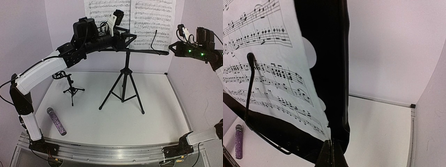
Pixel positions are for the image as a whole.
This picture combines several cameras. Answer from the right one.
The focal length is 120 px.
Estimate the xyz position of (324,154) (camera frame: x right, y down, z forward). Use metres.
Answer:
(-0.005, 0.046, 0.068)

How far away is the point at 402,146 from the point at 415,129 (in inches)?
4.92

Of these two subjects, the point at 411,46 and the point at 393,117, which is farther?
the point at 393,117

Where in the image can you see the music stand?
[327, 51]

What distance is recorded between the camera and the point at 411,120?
54.7cm

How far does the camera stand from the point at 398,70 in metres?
0.514

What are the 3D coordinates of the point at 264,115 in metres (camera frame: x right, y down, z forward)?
(-0.102, 0.048, 0.157)

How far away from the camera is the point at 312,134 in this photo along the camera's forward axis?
12.4 centimetres

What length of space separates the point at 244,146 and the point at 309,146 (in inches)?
28.34

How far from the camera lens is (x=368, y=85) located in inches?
25.82

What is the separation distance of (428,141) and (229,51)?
636 millimetres

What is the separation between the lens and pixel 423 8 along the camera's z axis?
11.47 inches

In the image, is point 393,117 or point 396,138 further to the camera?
point 393,117

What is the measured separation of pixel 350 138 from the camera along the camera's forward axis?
53.9cm

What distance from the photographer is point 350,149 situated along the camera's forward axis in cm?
49.6

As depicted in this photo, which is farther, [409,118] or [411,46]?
[409,118]

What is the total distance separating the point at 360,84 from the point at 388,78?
167 mm

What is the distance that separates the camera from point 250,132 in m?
0.595
